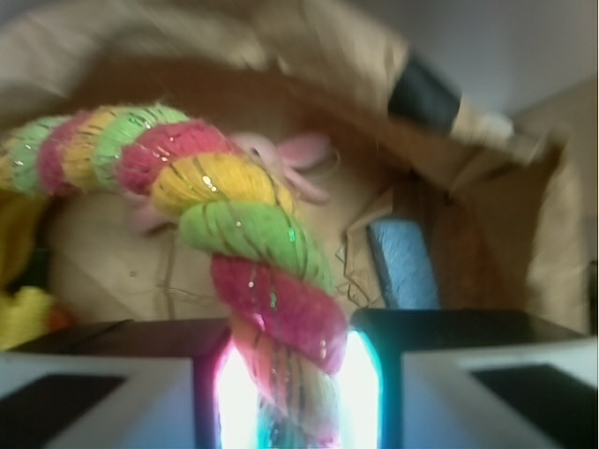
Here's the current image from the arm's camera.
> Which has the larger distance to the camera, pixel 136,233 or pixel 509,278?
pixel 136,233
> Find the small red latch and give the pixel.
can't see any small red latch
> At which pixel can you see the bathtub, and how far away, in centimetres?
not visible
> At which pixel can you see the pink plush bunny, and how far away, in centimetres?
290,154, 16.7 cm
